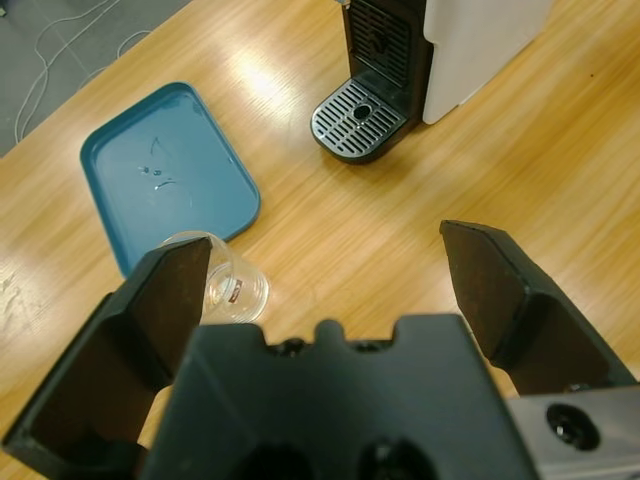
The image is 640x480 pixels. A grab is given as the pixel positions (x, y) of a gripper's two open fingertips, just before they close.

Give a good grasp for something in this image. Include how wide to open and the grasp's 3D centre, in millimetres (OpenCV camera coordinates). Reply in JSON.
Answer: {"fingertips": [[202, 133], [228, 114]], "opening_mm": 39, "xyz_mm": [-135, -163, 359]}

